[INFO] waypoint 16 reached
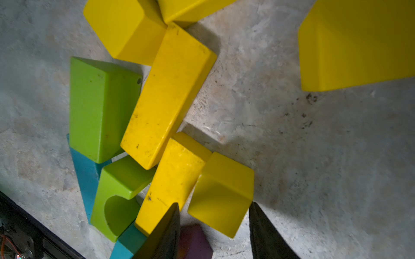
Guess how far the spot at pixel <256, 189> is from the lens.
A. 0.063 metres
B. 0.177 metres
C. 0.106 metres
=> C
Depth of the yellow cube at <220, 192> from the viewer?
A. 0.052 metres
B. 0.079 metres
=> B
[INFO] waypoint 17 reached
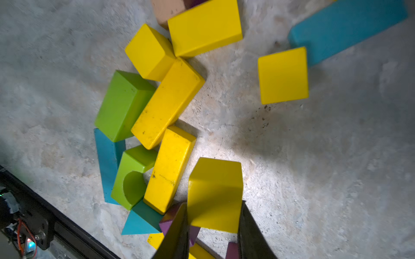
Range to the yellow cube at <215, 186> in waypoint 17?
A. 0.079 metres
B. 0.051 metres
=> A
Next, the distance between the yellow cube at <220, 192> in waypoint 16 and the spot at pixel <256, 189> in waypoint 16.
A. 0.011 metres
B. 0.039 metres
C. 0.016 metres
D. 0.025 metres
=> B
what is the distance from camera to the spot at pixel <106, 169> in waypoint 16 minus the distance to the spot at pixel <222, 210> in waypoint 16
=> 0.025 metres
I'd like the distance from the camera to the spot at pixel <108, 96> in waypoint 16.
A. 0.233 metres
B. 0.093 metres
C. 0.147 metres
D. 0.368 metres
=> B
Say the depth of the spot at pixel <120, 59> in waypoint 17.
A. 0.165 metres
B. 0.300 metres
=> A
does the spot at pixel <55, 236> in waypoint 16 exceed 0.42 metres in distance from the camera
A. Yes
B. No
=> B
